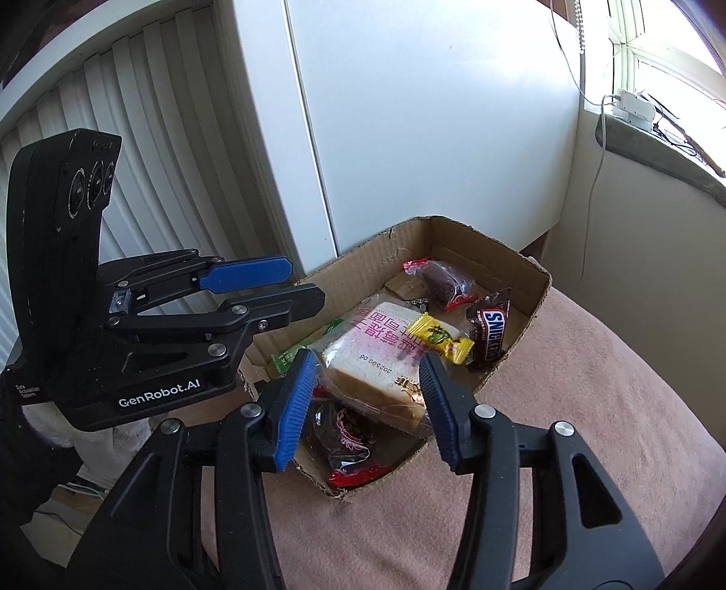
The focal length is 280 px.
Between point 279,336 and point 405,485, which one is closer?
point 405,485

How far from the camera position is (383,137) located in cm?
23.3

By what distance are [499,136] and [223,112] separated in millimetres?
353

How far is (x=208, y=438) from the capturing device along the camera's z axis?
64 mm

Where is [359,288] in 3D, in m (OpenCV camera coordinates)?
(-0.007, 0.002, 0.297)

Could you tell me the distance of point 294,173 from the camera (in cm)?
20.2

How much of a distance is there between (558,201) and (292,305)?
665mm

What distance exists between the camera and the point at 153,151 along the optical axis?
0.704 feet

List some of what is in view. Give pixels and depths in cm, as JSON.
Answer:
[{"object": "bread packet", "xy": [376, 358], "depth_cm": 17.4}, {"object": "cardboard box", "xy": [531, 290], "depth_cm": 24.3}]

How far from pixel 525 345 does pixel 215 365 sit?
264mm

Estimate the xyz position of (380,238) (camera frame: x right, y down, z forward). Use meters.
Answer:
(0.016, -0.051, 0.292)

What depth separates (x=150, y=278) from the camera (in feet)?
0.39

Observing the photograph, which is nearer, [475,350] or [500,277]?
[475,350]

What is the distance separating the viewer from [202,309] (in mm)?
357

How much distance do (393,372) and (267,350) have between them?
0.14 metres

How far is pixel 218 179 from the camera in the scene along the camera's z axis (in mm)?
282

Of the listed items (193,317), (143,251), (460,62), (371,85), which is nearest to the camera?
(193,317)

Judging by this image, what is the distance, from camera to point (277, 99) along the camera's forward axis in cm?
16.0
